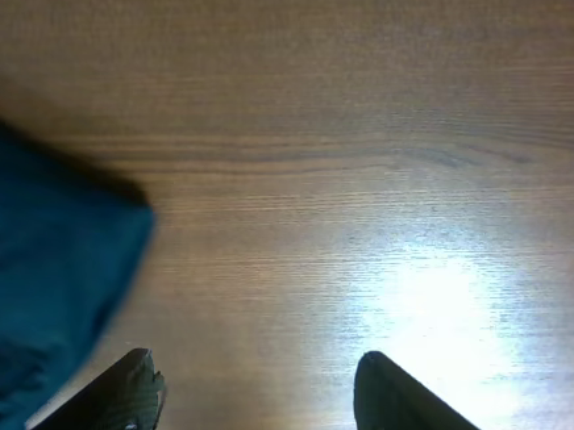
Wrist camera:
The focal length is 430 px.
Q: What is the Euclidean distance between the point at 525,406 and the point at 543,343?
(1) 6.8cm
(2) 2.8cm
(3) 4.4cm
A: (1) 6.8cm
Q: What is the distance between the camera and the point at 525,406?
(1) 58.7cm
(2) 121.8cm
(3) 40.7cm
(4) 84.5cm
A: (3) 40.7cm
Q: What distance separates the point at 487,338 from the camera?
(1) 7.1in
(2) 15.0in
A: (2) 15.0in
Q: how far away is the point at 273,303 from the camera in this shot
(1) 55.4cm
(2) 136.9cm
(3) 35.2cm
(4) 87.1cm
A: (3) 35.2cm
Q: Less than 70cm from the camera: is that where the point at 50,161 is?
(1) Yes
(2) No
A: (1) Yes
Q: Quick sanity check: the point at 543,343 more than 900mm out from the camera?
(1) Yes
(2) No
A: (2) No
